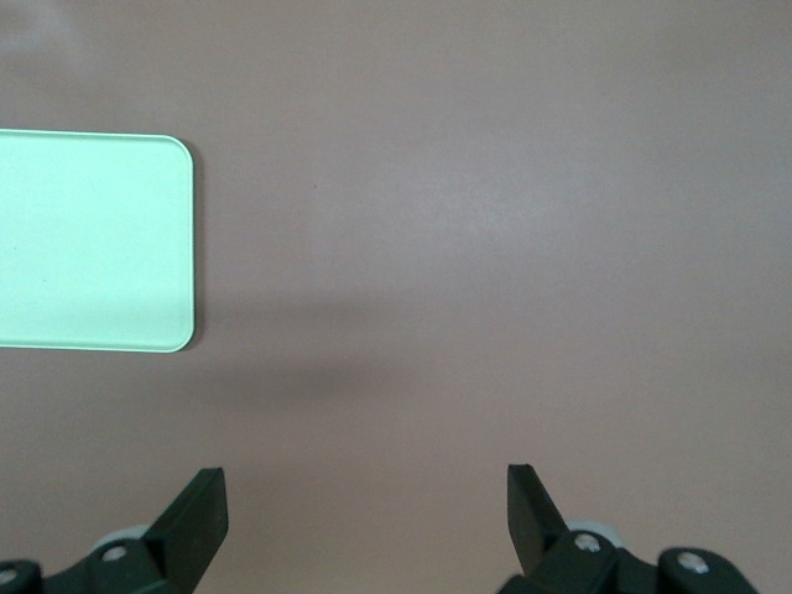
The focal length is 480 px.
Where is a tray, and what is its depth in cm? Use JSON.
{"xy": [97, 204], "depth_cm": 58.5}
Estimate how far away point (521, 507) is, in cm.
13.1
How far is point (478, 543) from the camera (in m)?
0.634
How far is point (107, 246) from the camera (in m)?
0.590
